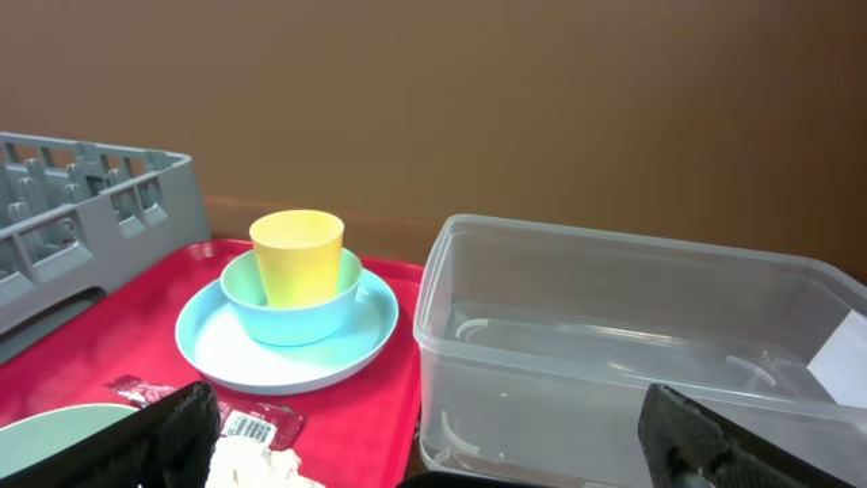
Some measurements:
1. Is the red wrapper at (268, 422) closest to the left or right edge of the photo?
Left.
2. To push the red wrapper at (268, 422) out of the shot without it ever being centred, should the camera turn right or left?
Right.
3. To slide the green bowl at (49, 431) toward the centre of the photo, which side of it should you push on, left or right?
Left.
